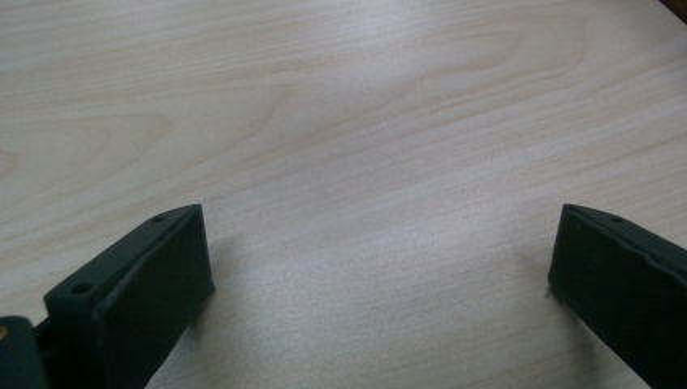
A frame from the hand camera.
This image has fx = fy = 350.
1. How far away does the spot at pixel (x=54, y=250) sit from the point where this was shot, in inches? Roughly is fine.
4 inches.
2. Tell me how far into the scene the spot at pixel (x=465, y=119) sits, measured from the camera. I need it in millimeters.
I'd estimate 122 millimeters.
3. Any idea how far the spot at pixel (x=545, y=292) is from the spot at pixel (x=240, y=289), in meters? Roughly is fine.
About 0.09 meters, straight-line.
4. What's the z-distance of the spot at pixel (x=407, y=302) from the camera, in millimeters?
Somewhere near 97 millimeters.
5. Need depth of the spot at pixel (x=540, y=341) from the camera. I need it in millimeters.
Roughly 93 millimeters from the viewpoint.
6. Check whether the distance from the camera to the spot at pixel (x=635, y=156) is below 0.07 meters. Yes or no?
No.
